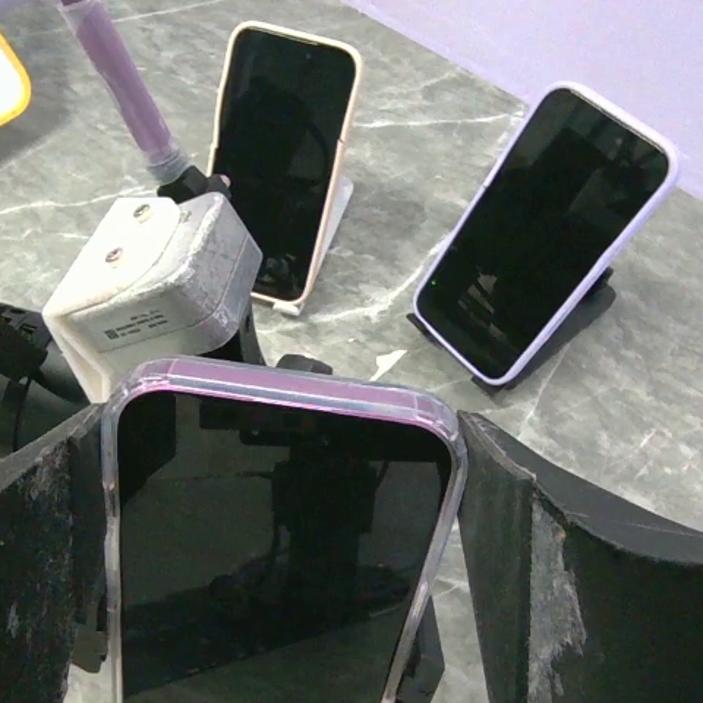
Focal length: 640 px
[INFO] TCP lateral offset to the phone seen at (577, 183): right by 0.129 metres
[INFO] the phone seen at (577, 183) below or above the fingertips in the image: above
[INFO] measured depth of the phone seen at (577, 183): 0.300 metres
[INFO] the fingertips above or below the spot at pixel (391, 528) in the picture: above
